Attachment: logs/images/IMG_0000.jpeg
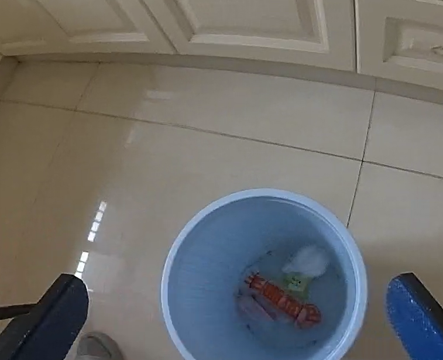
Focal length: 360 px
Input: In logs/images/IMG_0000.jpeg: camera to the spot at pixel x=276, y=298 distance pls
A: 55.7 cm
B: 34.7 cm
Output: A
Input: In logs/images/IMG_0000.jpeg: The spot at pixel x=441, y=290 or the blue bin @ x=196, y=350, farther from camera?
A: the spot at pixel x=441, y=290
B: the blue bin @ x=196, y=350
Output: A
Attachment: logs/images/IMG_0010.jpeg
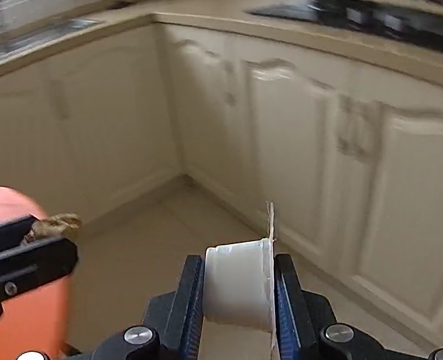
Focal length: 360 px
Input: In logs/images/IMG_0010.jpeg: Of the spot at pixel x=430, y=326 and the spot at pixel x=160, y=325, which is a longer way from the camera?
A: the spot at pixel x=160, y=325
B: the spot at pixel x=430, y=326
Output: B
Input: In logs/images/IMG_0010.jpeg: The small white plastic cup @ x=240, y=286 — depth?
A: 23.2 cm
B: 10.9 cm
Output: B
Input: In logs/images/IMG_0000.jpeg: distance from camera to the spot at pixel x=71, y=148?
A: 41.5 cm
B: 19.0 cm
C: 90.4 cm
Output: C
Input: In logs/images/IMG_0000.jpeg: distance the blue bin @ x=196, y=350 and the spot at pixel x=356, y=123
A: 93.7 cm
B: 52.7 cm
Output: B
